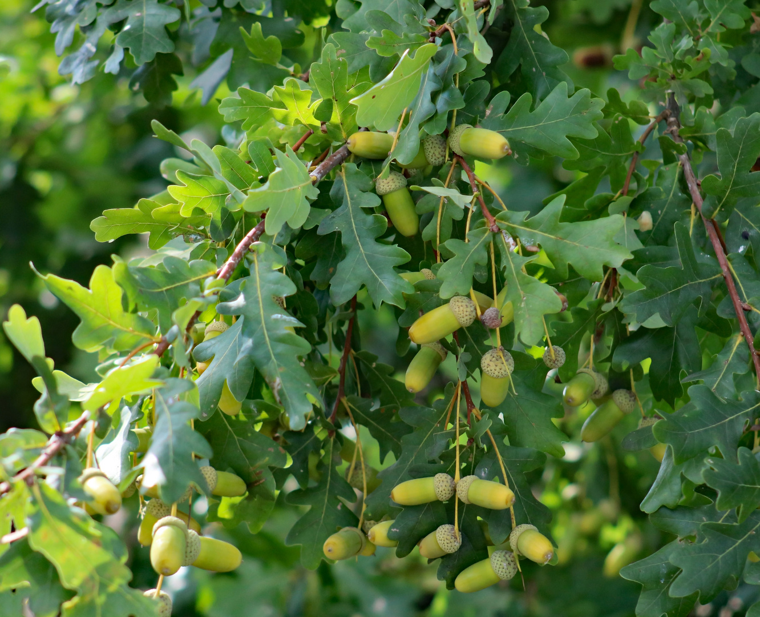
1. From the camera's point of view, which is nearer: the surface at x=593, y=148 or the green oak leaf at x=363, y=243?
the green oak leaf at x=363, y=243
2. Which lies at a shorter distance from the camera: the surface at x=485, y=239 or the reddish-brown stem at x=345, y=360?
the surface at x=485, y=239
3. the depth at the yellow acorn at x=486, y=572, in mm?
489 mm
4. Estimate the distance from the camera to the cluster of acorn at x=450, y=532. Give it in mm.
488 mm
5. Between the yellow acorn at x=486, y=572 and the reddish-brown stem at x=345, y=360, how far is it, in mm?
127 mm
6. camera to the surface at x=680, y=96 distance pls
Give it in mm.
569 mm
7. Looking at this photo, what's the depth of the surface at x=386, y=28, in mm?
506 mm
